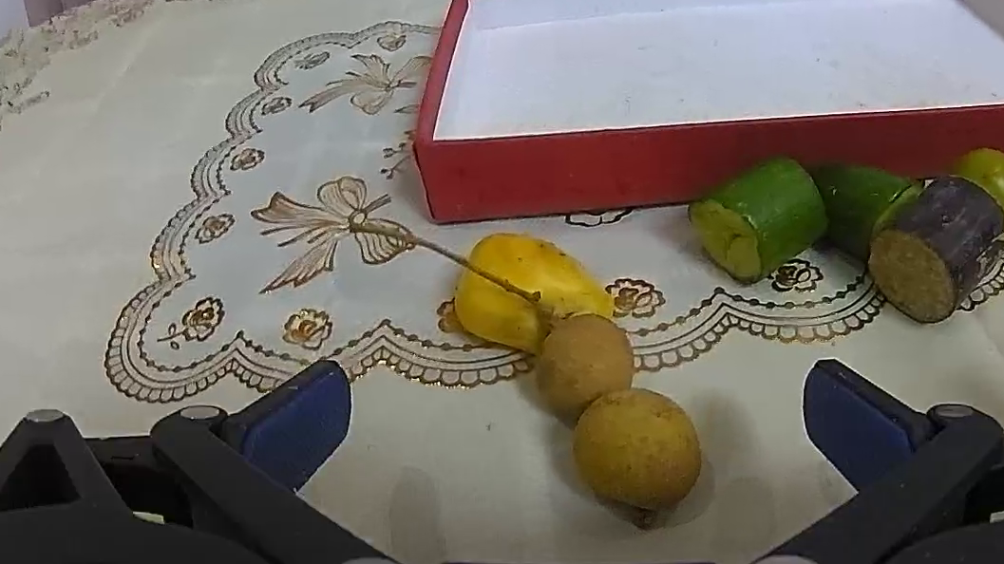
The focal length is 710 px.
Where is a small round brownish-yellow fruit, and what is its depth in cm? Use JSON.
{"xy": [634, 441], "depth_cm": 15.5}
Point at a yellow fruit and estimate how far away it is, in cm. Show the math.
Location: (535, 266)
Endpoints: (520, 348), (550, 243)
Span in the image = sqrt((550 - 520)^2 + (348 - 243)^2) = 109 px
Real span: about 3.2 cm
Depth = focal length * real span / span in the image = 710 * 3.2 / 109 = 20.8 cm
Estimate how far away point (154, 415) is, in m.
0.189
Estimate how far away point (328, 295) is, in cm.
23.0
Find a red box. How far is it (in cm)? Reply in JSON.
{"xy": [587, 89], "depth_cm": 32.9}
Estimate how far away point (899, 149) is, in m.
0.240
